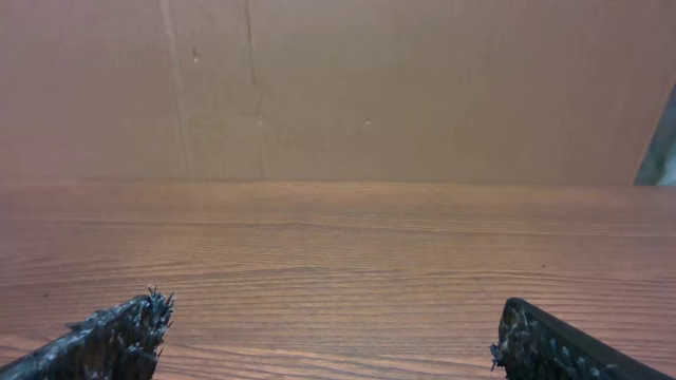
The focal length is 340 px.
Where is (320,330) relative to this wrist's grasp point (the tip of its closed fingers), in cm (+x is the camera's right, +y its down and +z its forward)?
(-1.4, 9.9, 22.7)

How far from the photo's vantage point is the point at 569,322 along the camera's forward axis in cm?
32.1

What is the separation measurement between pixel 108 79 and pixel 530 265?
0.72 metres

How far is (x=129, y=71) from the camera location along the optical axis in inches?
23.28

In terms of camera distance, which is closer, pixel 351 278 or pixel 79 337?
pixel 79 337

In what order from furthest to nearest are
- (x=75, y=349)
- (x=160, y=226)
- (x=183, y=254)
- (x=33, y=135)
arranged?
(x=33, y=135) → (x=160, y=226) → (x=183, y=254) → (x=75, y=349)

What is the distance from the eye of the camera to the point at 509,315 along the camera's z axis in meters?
0.09

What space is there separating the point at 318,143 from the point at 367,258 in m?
0.26

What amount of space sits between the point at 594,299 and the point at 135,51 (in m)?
0.73

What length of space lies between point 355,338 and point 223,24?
0.51m

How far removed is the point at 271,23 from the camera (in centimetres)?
54.3

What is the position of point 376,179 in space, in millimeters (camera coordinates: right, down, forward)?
(76, -15, 634)

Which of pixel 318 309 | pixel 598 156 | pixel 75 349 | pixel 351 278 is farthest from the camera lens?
pixel 598 156

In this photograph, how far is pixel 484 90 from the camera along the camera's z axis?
55.4cm

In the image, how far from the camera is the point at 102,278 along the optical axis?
1.310ft

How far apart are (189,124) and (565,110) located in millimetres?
645

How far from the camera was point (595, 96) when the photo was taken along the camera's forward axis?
0.54 m

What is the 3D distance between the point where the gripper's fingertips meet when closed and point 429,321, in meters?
0.27

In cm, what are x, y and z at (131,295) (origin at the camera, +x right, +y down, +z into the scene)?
(-22.3, 11.7, 37.3)

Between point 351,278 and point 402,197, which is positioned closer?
point 351,278

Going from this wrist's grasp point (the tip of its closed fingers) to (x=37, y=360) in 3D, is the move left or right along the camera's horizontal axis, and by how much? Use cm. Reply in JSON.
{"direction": "left", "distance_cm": 5.1}

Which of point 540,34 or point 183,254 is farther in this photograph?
point 540,34

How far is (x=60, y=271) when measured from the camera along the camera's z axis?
41.4cm

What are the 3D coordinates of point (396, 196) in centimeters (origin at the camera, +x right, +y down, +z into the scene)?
(10.2, 1.5, 57.1)

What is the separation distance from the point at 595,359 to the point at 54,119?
831 mm

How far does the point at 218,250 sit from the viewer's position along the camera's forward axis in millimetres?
444

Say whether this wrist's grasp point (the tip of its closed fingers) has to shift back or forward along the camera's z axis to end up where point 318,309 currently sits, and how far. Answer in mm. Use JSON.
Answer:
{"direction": "forward", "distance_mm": 251}
